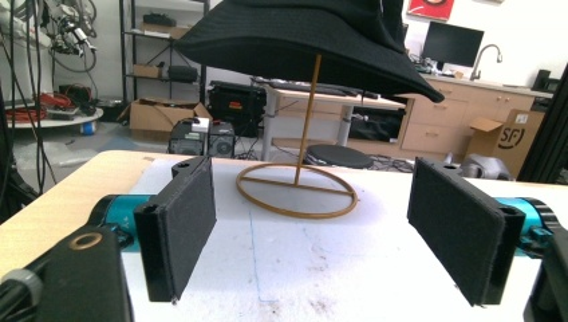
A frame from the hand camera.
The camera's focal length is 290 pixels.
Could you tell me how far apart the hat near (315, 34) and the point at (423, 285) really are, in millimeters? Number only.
223
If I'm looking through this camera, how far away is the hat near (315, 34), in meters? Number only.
0.215
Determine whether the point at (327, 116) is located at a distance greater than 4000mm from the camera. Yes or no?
No
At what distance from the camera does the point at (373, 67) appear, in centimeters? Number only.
21.4
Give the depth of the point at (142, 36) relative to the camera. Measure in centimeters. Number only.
297.0
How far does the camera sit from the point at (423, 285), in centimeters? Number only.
24.5
